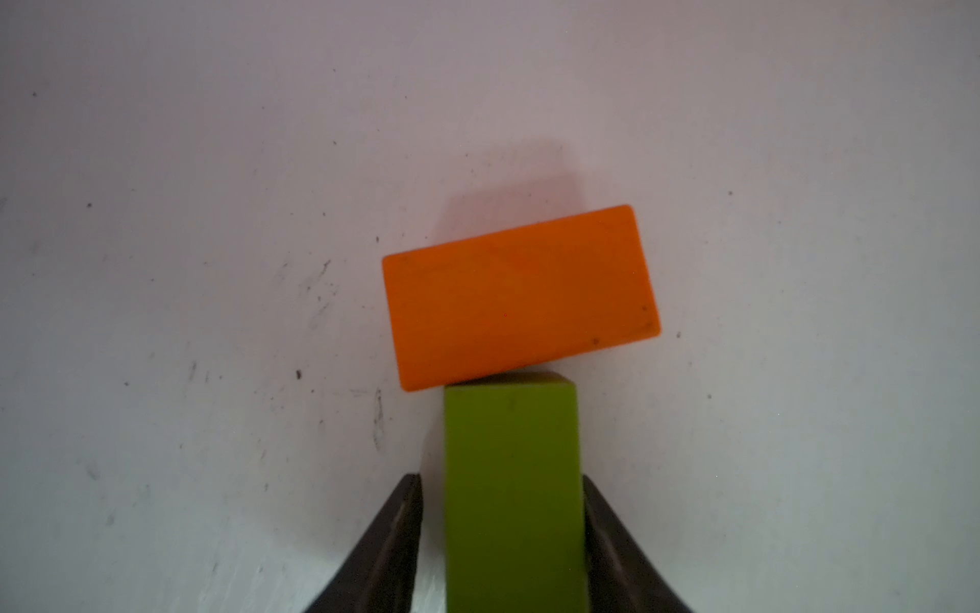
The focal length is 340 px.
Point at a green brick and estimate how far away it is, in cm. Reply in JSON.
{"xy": [515, 518], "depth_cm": 7.6}
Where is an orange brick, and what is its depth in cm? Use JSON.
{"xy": [532, 295], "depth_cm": 7.9}
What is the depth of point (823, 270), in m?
0.105
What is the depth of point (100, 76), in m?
0.112
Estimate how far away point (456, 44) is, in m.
0.113
